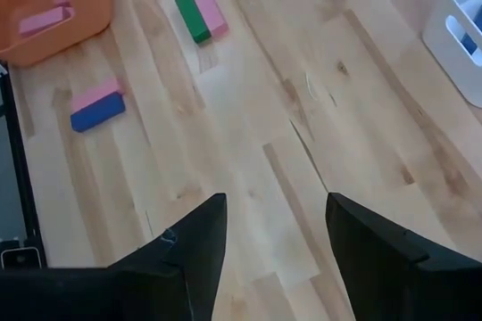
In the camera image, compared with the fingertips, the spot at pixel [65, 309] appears lower.
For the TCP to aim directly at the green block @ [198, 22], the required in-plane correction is 9 centimetres left and 9 centimetres up.
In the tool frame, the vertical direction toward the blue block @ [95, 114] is down.
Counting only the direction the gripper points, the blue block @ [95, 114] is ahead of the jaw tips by 29 centimetres.
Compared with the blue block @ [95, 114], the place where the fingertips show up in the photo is lower.
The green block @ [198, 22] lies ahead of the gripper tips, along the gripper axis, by 33 centimetres.
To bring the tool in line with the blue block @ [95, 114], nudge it left.
